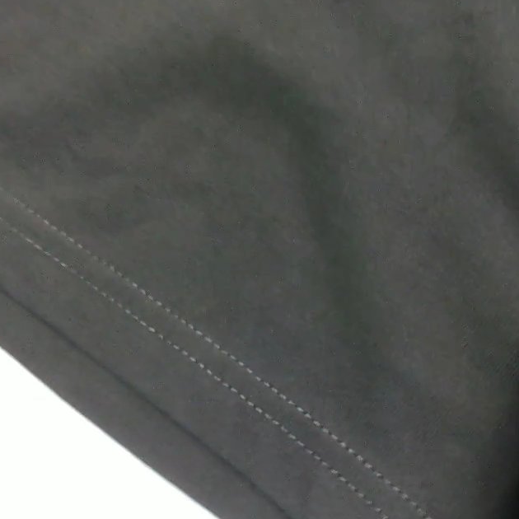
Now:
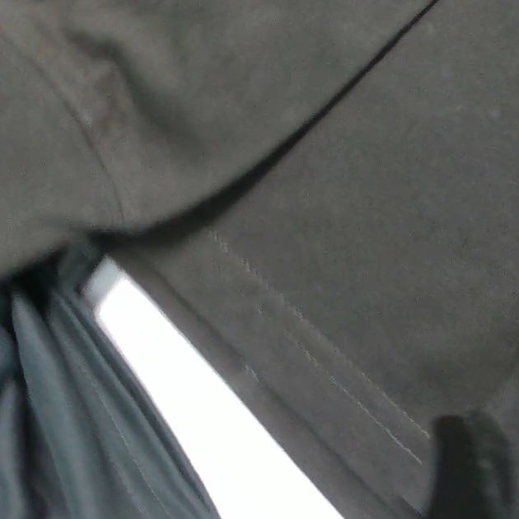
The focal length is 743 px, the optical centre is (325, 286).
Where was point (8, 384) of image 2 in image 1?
out of view
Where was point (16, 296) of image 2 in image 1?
out of view
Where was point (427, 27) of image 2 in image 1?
out of view
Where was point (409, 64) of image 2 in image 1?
out of view
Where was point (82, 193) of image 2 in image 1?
out of view
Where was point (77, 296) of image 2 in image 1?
out of view
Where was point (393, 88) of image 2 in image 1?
out of view
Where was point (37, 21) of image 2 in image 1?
out of view
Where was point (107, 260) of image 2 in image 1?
out of view
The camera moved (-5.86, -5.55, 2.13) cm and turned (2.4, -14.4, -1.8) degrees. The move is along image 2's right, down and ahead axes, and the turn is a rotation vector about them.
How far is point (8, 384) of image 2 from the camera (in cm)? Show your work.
In image 1: out of view, so can't triangulate
Estimated depth ≈ 24.0 cm
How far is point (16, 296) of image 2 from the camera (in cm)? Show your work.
In image 1: out of view, so can't triangulate
Estimated depth ≈ 23.6 cm
